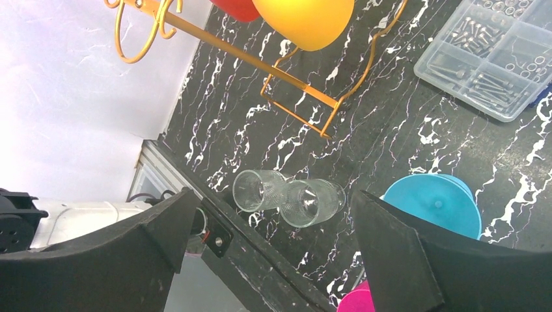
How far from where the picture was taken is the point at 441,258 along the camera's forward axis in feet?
0.225

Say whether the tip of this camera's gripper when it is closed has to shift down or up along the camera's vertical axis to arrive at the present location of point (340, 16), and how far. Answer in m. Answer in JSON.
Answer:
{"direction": "up", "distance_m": 0.160}

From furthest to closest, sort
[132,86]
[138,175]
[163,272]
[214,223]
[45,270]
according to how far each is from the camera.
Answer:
[138,175], [132,86], [214,223], [163,272], [45,270]

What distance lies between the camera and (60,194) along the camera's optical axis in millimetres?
727

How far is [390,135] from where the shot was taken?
44.1 centimetres

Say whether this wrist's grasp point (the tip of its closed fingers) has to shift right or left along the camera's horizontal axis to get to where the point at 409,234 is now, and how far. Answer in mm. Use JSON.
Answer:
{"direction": "right", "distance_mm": 48}

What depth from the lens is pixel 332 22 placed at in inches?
10.98

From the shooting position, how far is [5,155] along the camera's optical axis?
1.961 feet

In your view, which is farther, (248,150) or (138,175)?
(138,175)

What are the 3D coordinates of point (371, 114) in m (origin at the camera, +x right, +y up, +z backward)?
(0.154, 0.072, -0.458)

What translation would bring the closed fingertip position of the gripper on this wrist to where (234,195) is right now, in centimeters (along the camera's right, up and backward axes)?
(-6.2, -4.3, -32.3)

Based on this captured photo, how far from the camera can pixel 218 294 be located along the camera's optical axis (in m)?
0.643

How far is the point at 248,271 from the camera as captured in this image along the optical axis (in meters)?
0.597

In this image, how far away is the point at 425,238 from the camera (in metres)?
0.079

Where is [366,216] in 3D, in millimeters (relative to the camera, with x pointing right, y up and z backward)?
(40, -25, -124)

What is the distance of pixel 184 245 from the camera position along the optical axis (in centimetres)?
13.3

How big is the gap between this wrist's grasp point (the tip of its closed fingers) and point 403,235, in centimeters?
7.7

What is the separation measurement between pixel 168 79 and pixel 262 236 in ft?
1.612

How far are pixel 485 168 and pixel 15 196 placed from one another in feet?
2.111

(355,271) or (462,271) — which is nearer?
(462,271)

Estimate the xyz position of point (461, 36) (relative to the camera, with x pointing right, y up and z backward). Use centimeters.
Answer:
(24.0, 16.0, -36.2)

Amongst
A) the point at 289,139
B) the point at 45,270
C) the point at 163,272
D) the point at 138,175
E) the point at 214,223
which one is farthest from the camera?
the point at 138,175

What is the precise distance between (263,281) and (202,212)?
0.212 meters

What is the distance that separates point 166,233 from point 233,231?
0.535 metres

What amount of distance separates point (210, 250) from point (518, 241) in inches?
22.28

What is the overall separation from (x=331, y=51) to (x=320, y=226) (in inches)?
12.31
